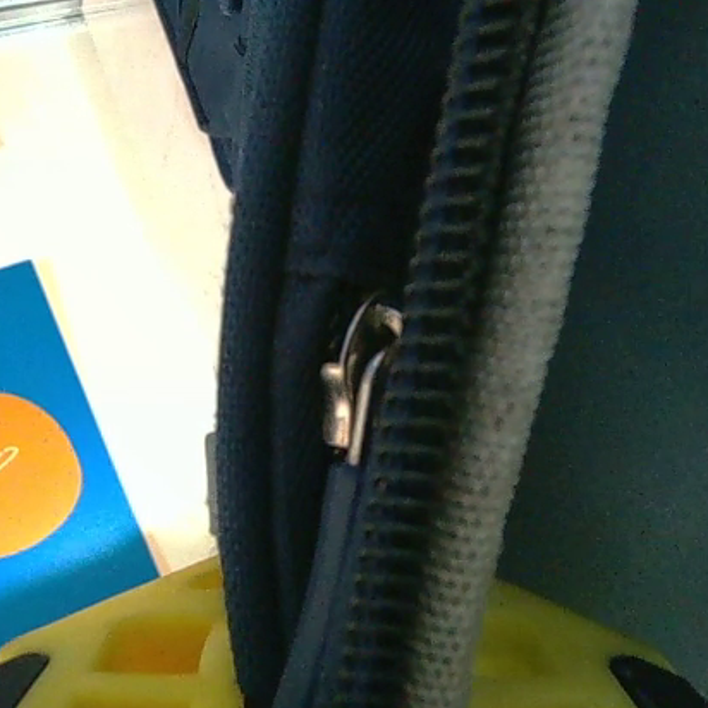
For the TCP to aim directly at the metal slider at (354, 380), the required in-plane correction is zero centimetres to the right and four centimetres up.
